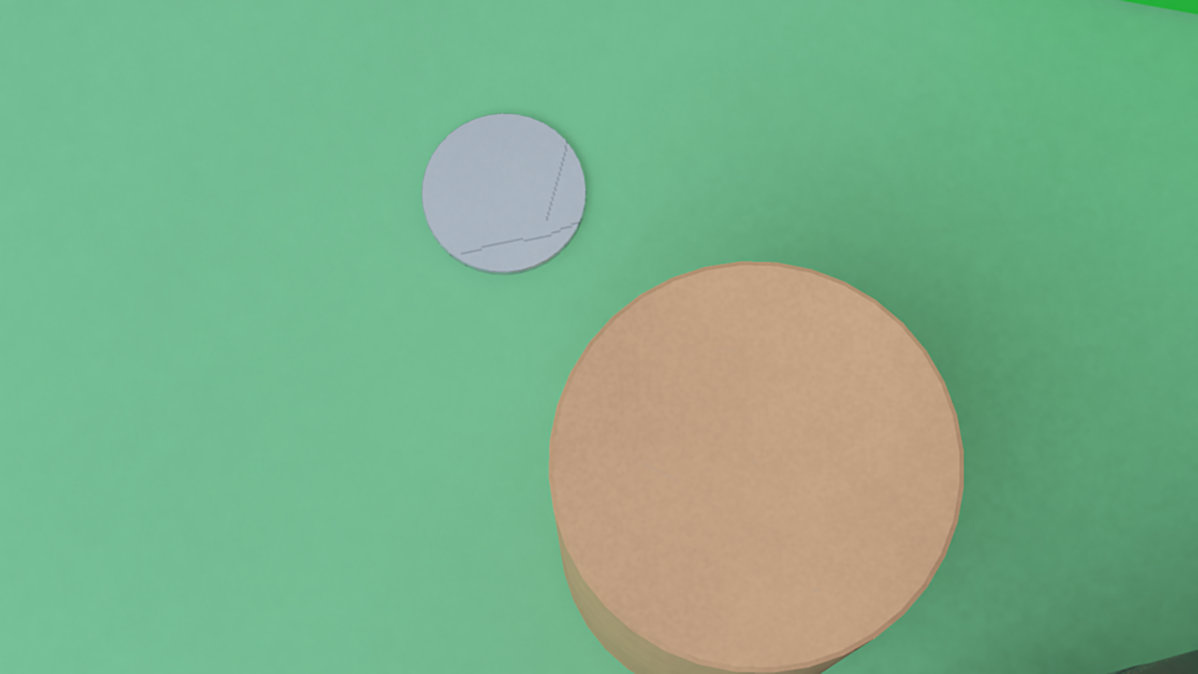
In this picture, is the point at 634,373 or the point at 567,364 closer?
the point at 634,373

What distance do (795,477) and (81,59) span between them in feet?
0.477

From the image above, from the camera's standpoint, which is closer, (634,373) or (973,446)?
(634,373)

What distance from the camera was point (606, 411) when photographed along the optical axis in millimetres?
270

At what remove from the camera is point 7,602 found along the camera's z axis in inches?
13.24

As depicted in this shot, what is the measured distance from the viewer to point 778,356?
0.272 m

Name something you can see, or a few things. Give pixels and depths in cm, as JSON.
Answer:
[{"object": "coin", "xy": [504, 194], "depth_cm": 34.7}]

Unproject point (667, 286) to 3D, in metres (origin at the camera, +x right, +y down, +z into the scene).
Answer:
(0.008, -0.006, 0.273)

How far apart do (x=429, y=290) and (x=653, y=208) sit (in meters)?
0.036

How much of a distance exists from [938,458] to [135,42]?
0.498ft

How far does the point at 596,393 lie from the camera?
0.889ft

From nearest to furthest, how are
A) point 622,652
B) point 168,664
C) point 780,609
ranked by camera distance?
point 780,609 < point 622,652 < point 168,664

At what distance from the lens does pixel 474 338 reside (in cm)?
34.4

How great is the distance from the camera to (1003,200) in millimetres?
348

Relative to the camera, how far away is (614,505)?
0.268 meters

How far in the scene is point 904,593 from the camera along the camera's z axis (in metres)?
0.266

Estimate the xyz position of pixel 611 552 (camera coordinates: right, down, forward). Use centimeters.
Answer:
(0.1, 2.5, 26.7)
